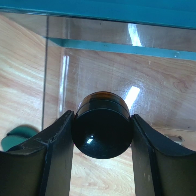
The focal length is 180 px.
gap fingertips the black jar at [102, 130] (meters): 0.024
